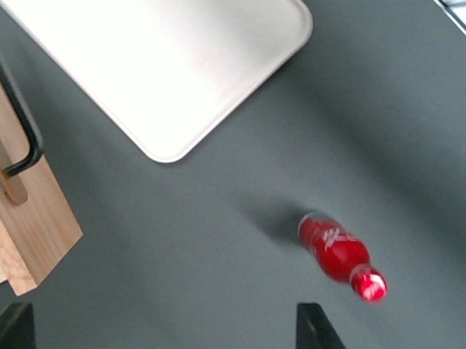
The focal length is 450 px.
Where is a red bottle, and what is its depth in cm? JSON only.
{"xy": [341, 255], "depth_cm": 46.4}
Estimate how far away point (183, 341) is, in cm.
60.6
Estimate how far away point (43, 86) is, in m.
0.572
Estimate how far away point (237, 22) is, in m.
0.564
